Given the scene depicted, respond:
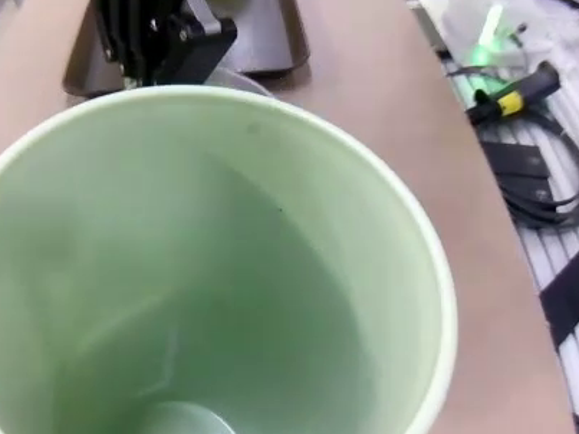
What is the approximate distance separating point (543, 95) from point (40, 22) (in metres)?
0.783

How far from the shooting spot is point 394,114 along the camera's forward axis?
0.543 m

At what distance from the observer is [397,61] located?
60.0 centimetres

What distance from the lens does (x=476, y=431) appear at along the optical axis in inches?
13.46

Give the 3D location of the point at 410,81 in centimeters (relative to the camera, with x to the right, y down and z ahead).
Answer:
(14.0, -15.5, 57.6)

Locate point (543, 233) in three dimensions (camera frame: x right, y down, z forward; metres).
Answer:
(0.330, 0.017, 0.622)

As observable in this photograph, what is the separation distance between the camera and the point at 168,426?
18.6 cm

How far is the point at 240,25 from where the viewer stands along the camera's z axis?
2.119 ft

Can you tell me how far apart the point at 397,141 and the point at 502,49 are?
1.504 feet

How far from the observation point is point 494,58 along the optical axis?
82.7cm

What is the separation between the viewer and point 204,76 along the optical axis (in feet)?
0.859

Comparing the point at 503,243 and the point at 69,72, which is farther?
the point at 69,72

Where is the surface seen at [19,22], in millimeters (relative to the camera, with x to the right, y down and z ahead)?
(-415, -316, 707)

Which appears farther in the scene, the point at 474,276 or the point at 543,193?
the point at 543,193

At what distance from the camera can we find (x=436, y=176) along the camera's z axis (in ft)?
1.602

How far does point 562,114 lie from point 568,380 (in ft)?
1.485

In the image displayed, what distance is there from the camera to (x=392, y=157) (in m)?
0.504

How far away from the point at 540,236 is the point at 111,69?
0.577m

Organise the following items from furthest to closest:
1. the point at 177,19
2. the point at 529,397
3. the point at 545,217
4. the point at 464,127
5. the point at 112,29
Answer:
the point at 545,217, the point at 464,127, the point at 529,397, the point at 112,29, the point at 177,19

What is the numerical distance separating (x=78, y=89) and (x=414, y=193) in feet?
1.254

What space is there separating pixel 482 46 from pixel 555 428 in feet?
2.243

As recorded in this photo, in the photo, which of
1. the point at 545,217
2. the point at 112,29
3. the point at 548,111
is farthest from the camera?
the point at 548,111

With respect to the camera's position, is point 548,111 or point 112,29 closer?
point 112,29
